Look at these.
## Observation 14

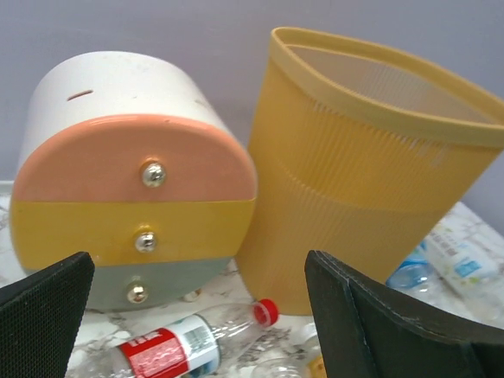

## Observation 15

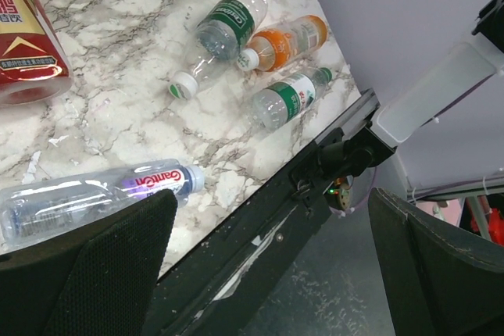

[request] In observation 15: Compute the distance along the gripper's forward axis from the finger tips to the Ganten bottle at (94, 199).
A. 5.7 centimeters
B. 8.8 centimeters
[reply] B
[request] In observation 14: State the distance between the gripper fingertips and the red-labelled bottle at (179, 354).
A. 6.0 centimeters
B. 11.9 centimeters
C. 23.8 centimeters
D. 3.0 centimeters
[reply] C
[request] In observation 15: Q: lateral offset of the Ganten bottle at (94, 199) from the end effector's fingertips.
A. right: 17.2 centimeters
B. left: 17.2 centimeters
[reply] B
